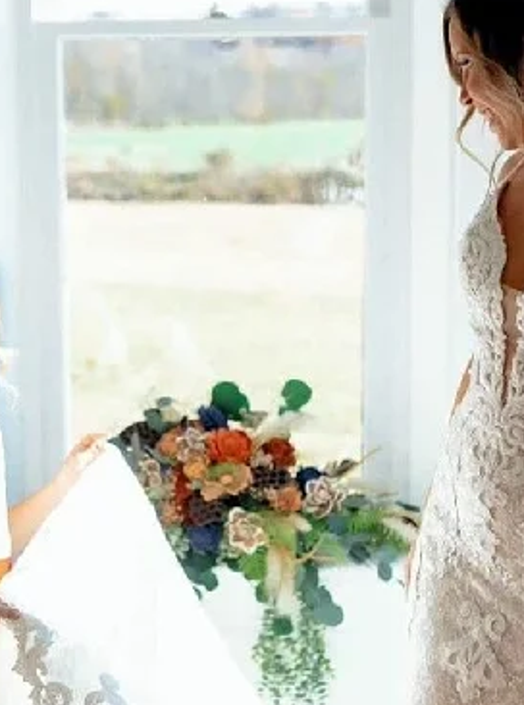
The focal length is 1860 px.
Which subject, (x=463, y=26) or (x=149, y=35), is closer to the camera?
(x=463, y=26)

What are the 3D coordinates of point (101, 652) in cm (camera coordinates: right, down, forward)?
(-21, 40, 247)

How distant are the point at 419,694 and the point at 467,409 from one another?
409 millimetres

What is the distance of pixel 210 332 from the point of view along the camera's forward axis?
3.70 metres

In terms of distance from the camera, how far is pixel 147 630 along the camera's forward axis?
2727mm

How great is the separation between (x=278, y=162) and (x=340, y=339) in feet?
1.20

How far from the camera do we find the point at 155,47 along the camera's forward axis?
3.61 meters

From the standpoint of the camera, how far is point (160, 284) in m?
3.69

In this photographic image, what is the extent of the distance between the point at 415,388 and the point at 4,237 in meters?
0.86

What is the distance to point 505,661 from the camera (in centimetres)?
249

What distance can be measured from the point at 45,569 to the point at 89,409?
1189mm

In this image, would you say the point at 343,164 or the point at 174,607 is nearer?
the point at 174,607

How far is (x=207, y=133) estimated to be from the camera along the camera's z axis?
3.62m

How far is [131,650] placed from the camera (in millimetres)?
2694

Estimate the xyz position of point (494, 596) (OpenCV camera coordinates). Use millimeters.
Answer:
(314, 330, 2510)

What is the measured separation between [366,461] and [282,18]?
87 centimetres

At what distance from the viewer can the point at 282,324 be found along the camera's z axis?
3678 millimetres

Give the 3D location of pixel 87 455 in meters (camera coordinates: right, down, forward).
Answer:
(-0.27, 0.16, 2.86)

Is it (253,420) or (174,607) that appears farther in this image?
(253,420)

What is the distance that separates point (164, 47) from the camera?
11.8 ft

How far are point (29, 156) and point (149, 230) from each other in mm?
280
